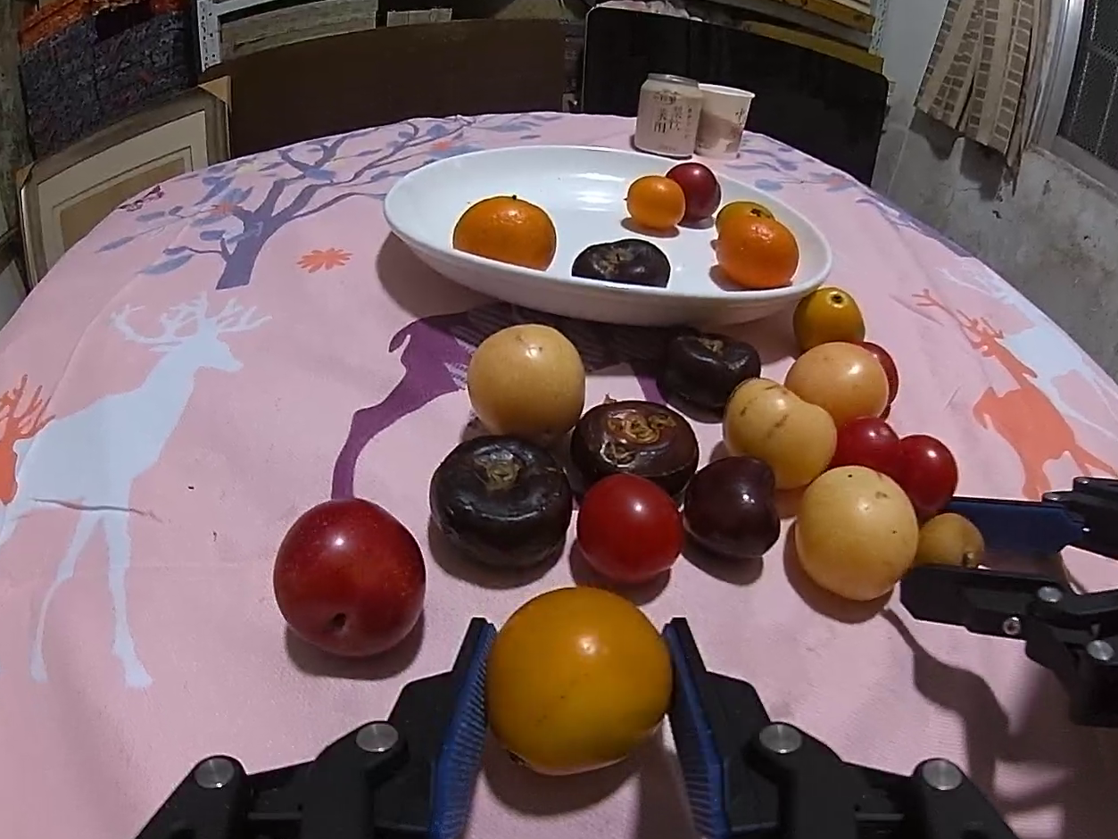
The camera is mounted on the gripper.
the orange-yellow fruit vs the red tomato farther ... The red tomato.
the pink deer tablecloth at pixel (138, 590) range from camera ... 5 in.
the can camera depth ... 18 in.
